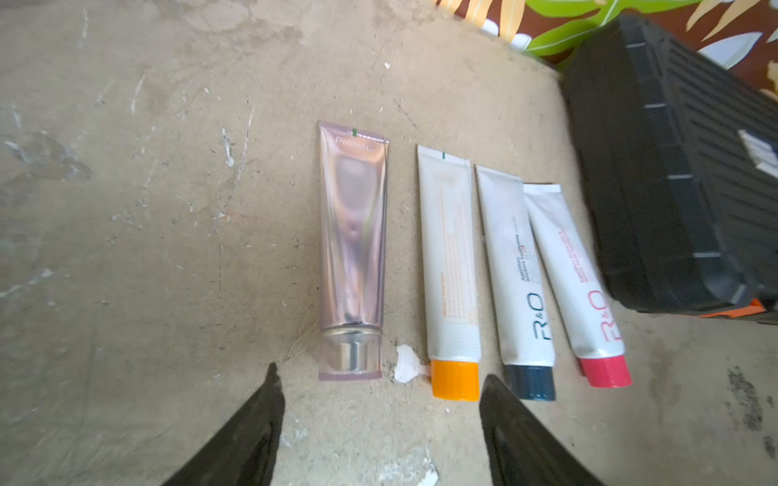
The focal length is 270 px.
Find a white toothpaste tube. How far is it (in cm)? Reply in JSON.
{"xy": [593, 329], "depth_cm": 20.3}
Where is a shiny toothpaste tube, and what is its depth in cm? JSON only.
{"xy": [355, 150], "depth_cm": 19.5}
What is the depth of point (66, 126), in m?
0.148
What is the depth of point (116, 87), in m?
0.162
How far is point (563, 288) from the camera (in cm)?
21.9
